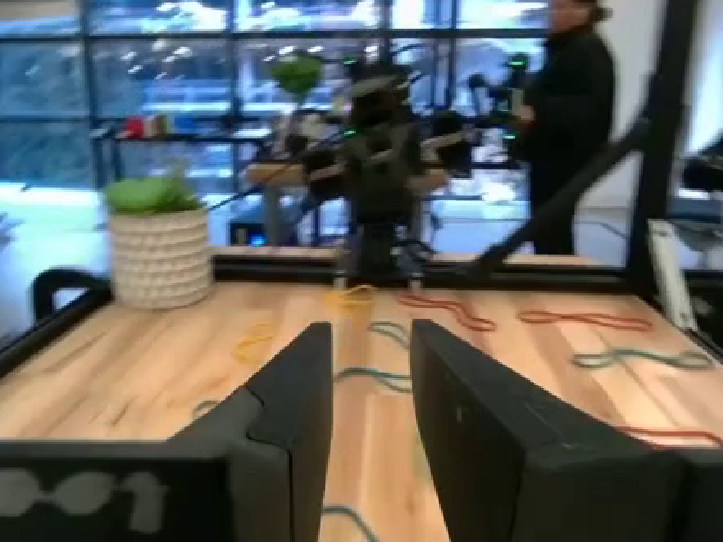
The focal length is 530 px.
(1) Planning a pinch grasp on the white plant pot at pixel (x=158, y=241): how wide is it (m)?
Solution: 0.126 m
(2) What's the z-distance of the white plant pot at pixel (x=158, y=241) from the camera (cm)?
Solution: 67.0 cm
